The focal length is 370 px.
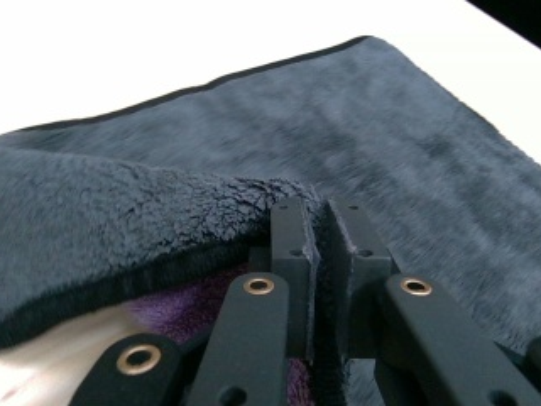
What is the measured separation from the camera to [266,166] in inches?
8.05

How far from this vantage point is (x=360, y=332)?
0.08 metres

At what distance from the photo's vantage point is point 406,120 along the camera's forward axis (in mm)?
266

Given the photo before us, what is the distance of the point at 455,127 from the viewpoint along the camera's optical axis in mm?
277

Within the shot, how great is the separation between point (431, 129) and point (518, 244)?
10.0 centimetres

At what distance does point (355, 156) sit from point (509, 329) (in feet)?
0.41

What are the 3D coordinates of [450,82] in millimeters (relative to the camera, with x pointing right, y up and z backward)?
(166, 111, -331)

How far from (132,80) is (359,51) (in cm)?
18.8

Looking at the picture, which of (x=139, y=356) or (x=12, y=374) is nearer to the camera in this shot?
(x=139, y=356)

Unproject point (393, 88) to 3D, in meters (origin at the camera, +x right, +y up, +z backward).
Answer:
(0.098, 0.091, -0.288)

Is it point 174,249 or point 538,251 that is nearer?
point 174,249

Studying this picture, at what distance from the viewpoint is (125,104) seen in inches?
8.36

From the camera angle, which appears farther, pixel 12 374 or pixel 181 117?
pixel 181 117

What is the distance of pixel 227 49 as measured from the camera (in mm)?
270

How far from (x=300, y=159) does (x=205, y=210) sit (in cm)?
9.7

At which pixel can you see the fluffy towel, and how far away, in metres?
[396, 153], 0.240 metres

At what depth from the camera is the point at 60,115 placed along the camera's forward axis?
195 millimetres

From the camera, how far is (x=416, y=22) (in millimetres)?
395
